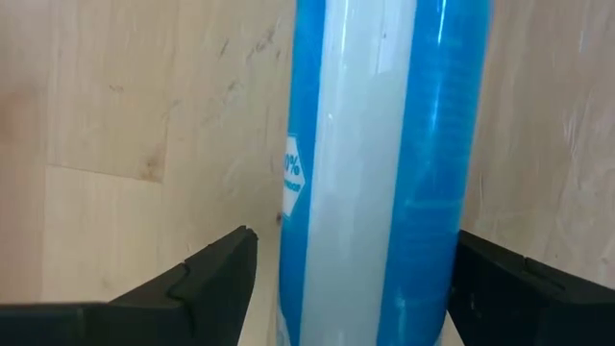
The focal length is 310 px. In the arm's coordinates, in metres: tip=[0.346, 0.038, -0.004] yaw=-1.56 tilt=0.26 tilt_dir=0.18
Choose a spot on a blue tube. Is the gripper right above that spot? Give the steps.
Blue tube: pixel (383, 172)
Going straight down, the gripper lands at: (338, 230)
Offset right in the picture ≈ 0.008 m
Offset up in the picture ≈ 0.023 m
Picture right, in the arm's axes = (cos(yaw), sin(yaw)) = (cos(-1.56), sin(-1.56)) = (0.011, -1.000)
Picture up, in the arm's axes = (-sin(yaw), cos(yaw)) = (1.000, 0.011)
Move = offset right × picture right + offset up × picture up = 0.008 × (0.011, -1.000) + 0.023 × (1.000, 0.011) = (0.023, -0.008) m
Goal = tip + move = (0.346, 0.038) + (0.023, -0.008) = (0.369, 0.030) m
Length of the move = √(0.023² + (-0.008)²) = 0.024 m
Lined up (within 0.02 m)? 0.024 ≥ 0.02, so no
